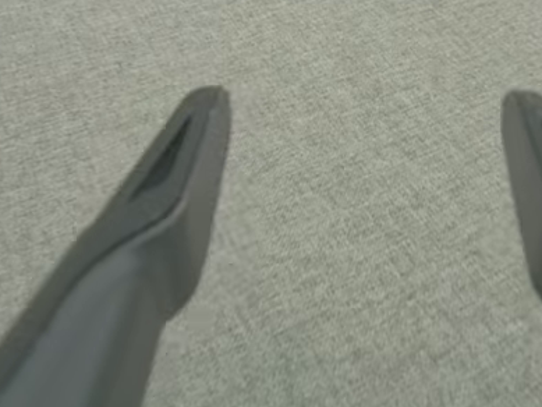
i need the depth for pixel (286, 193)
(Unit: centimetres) 18.4 centimetres
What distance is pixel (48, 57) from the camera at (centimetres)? 22.1 centimetres
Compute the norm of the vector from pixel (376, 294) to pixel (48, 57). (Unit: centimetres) 13.1 centimetres
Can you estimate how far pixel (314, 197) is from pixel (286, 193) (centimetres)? 0.8 centimetres
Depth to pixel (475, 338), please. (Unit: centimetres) 15.8 centimetres
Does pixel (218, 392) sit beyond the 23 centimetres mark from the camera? no
